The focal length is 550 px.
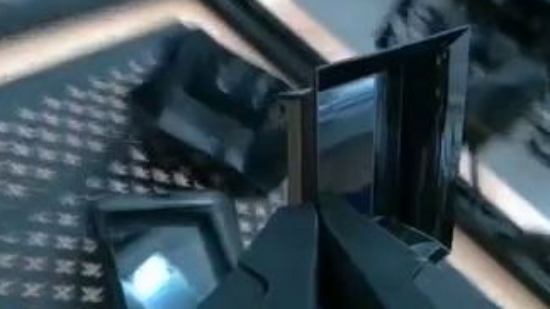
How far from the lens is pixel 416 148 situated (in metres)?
0.133

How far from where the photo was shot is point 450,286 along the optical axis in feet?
0.228

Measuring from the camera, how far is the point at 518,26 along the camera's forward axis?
43.0cm

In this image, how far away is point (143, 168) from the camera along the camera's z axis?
278mm

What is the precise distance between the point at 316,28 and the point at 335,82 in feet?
2.425

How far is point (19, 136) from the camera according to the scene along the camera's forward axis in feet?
0.818

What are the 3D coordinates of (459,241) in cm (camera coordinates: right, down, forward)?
(21.6, 10.2, 66.2)

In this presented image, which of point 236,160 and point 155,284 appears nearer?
point 155,284

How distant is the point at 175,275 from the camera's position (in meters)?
0.243

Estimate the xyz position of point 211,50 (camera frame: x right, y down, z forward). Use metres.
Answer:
(-0.036, -0.060, 0.310)

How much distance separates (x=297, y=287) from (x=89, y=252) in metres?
0.184

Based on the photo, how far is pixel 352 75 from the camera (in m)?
0.118

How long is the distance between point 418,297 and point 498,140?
0.388m

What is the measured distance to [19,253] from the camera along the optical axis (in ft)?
0.708

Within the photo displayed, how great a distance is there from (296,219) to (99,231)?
16.8cm

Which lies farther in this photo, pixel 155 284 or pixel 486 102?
pixel 486 102

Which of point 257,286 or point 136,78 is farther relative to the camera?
point 136,78
